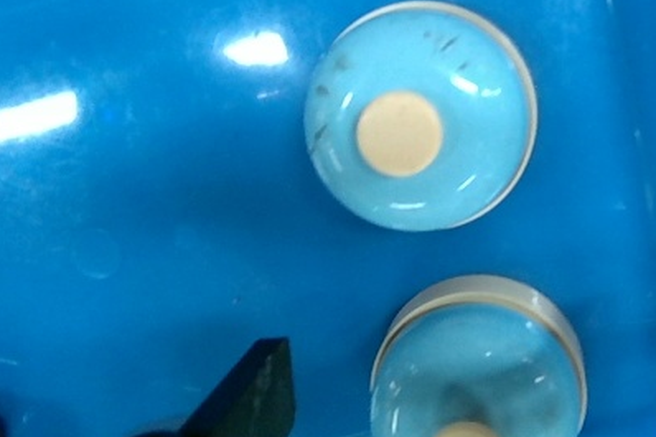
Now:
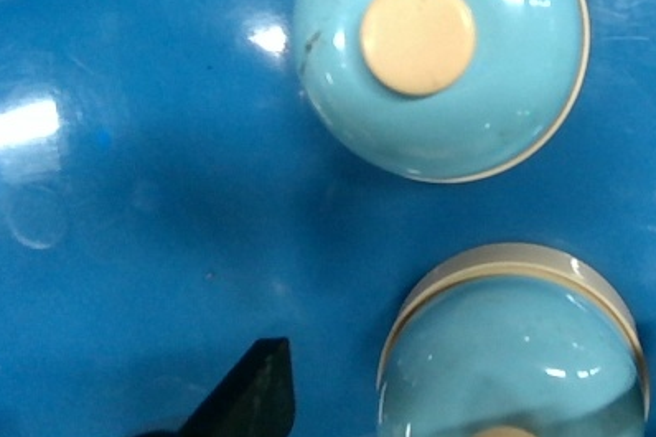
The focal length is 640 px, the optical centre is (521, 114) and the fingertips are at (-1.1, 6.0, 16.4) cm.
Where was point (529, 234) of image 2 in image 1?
[494, 267]
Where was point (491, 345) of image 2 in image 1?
[459, 359]
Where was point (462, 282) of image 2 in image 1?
[438, 308]
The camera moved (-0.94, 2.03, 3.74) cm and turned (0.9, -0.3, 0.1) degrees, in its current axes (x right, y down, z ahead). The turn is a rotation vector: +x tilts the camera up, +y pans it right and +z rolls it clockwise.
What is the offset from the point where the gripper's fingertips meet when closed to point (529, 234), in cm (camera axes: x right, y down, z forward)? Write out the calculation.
In image 1: (494, 267)
Lens distortion: small
Corrected for the turn = (494, 267) rotated by (-0.9, 0.3, -0.1) degrees = (498, 278)
Disparity in y = 278 - 234 = 44 px
Pixels from centre = 278 - 114 = 164 px
Depth = (focal length * move down - pixels from centre * move ahead) / disparity = (640 * 2.03 - 164 * 3.74) / 44 = (1299.2 - 613.36) / 44 = 685.84 / 44 = 15.6 cm
Right of the camera = (x - centre x) * depth / focal length = (529 - 521) * 15.6 / 640 = 0.2 cm
Down from the camera = (y - centre y) * depth / focal length = (234 - 114) * 15.6 / 640 = 2.9 cm
From the fingertips = (right, down, depth) - fingertips = (0.2, 2.9, 15.6) - (-1.1, 6.0, 16.4) = (1.3, -3.1, -0.8) cm
Would closing now pinch that exact spot? no
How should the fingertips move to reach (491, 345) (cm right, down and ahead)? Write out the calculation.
In image 1: (459, 359)
Lens distortion: small
Corrected for the turn = (459, 359) rotated by (-0.9, 0.3, -0.1) degrees = (462, 371)
Disparity in x = 462 - 491 = -29 px
Pixels from centre = 462 - 521 = -59 px
Depth = (focal length * move right - pixels from centre * move ahead) / disparity = (640 * (-0.94) - (-59) * 3.74) / (-29) = (-601.6 - (-220.66)) / (-29) = -380.94 / (-29) = 13.1 cm
Right of the camera = (x - centre x) * depth / focal length = (491 - 521) * 13.1 / 640 = -0.6 cm
Down from the camera = (y - centre y) * depth / focal length = (345 - 114) * 13.1 / 640 = 4.7 cm
From the fingertips = (right, down, depth) - fingertips = (-0.6, 4.7, 13.1) - (-1.1, 6.0, 16.4) = (0.5, -1.3, -3.3) cm
Would closing now pinch that exact spot? maybe
